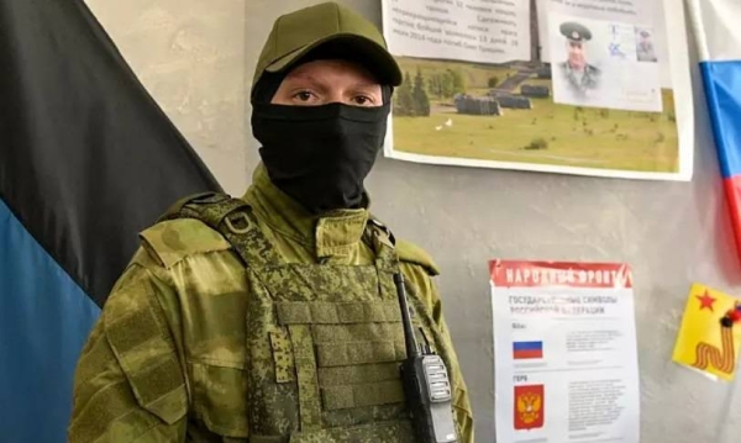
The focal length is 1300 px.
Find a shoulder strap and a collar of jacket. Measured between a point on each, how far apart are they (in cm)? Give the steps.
Shoulder strap: pixel (229, 225), depth: about 164.0 cm
Collar of jacket: pixel (304, 221), depth: about 169.2 cm
Difference in the image plane: about 9.2 cm
Depth difference = 169.2 - 164.0 = 5.2 cm
Straight-line distance = sqrt(difference in the image plane^2 + depth difference^2) = sqrt(9.2^2 + 5.2^2) = 10.6 cm
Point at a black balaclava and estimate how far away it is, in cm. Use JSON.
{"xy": [318, 143], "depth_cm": 166.0}
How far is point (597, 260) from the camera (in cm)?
237.8
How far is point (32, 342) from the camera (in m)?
1.828
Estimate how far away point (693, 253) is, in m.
2.465
